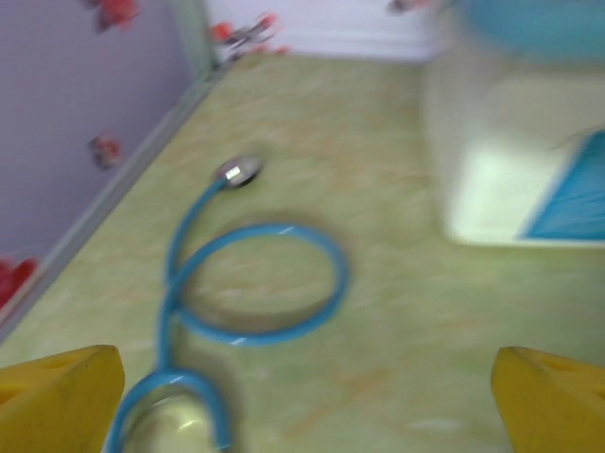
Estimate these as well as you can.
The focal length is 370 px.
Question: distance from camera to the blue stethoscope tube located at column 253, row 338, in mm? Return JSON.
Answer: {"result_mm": 250}

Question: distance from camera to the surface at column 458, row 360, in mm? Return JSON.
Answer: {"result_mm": 236}

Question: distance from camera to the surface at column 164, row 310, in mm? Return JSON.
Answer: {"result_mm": 262}

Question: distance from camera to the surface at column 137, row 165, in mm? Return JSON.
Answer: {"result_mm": 429}

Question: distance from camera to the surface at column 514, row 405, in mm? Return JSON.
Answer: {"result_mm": 85}

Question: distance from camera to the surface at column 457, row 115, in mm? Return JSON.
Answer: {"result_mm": 259}

